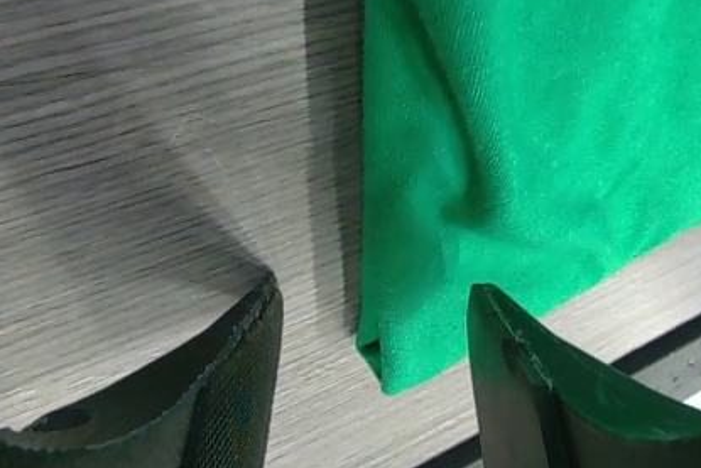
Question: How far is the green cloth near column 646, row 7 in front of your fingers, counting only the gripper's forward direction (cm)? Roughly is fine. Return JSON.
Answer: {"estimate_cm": 3}

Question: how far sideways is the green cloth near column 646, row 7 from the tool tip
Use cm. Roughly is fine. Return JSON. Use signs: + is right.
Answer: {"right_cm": 5}

